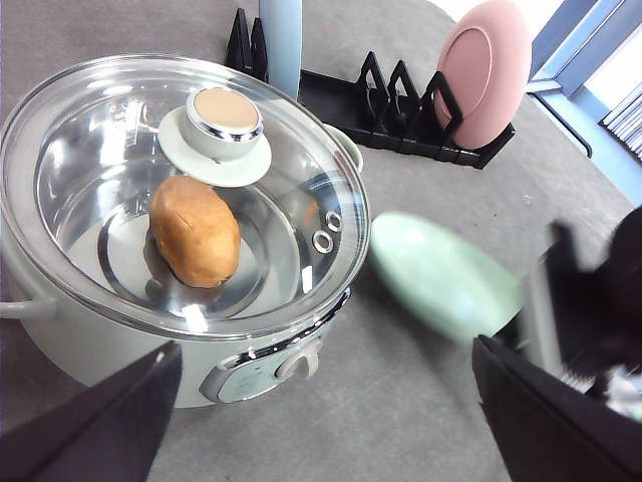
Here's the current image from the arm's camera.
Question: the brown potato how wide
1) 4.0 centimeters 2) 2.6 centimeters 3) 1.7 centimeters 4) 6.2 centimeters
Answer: 4

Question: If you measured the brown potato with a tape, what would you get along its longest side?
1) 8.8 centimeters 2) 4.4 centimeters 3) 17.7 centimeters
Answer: 1

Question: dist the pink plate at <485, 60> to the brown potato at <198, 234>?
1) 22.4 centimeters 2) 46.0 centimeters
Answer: 2

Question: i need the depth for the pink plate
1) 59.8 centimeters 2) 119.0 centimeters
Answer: 1

